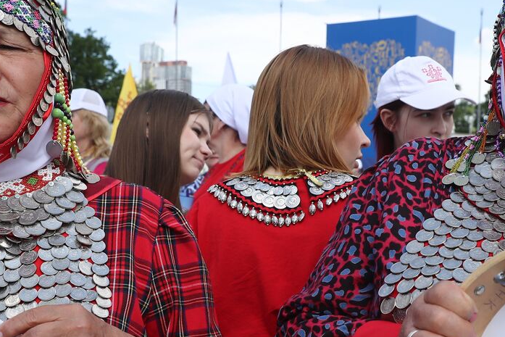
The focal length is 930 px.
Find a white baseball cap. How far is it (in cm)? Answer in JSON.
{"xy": [418, 85], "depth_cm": 218.6}
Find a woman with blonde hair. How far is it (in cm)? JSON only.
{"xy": [248, 301], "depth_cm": 163.7}
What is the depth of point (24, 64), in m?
1.19
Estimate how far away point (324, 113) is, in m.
1.73
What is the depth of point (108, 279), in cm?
116.0
